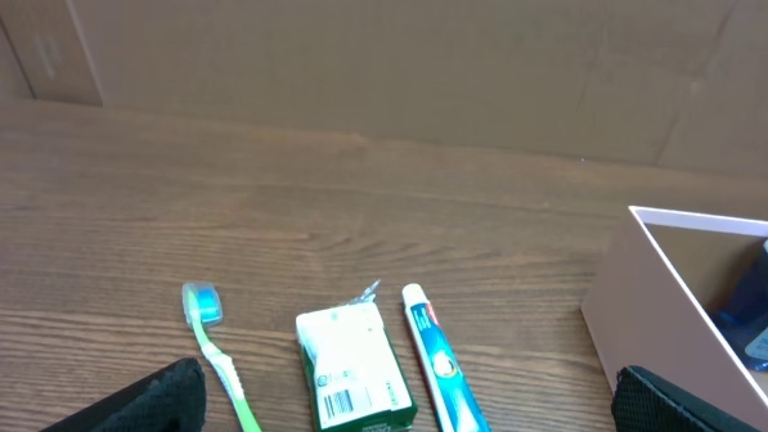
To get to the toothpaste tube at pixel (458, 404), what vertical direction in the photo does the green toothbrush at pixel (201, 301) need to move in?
down
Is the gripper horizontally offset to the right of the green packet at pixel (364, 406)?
yes
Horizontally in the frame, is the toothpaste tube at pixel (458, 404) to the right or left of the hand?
right
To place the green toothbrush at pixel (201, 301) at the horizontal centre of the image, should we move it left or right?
right
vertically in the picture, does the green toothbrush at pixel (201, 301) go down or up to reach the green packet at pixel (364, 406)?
down
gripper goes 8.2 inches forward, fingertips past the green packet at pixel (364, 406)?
yes
